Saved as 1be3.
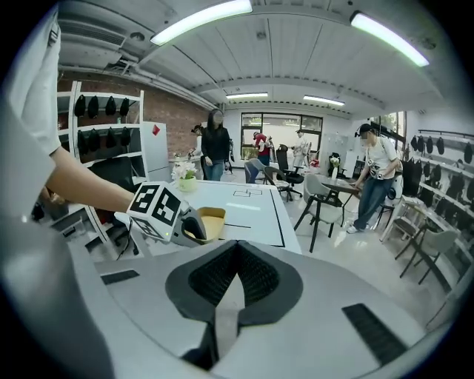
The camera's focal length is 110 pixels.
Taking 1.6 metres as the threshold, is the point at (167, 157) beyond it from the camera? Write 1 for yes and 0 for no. 1
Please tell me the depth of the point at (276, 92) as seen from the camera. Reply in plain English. The z-distance from the camera to the point at (276, 92) is 2.9 metres.
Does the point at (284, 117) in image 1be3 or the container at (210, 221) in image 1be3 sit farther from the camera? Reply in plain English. Of the pair the point at (284, 117) in image 1be3 and the container at (210, 221) in image 1be3, the one farther out is the point at (284, 117) in image 1be3.
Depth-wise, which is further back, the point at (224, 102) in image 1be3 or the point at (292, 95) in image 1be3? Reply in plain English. When the point at (224, 102) in image 1be3 and the point at (292, 95) in image 1be3 are compared by camera distance, the farther is the point at (224, 102) in image 1be3.
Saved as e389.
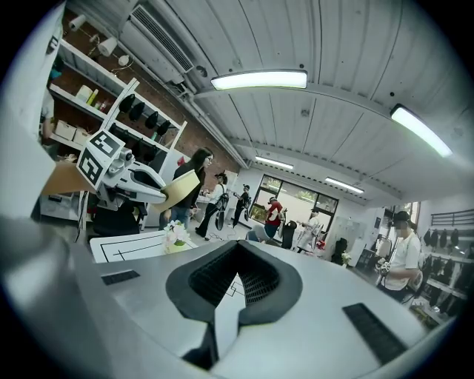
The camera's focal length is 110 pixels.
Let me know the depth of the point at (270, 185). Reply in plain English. The distance between the lens and the point at (270, 185) is 4.8 metres.
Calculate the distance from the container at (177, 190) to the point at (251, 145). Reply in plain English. The container at (177, 190) and the point at (251, 145) are 3.4 metres apart.
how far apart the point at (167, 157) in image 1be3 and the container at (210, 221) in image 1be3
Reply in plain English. As the crow flies, the point at (167, 157) in image 1be3 to the container at (210, 221) in image 1be3 is 2.2 metres.
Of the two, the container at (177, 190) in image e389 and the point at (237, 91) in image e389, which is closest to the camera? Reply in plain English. Measured from the camera, the closer of the container at (177, 190) in image e389 and the point at (237, 91) in image e389 is the container at (177, 190) in image e389.
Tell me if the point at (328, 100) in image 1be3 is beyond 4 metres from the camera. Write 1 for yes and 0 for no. 0
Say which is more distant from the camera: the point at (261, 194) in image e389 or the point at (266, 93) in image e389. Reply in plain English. As for the point at (261, 194) in image e389 and the point at (266, 93) in image e389, the farther away is the point at (261, 194) in image e389.
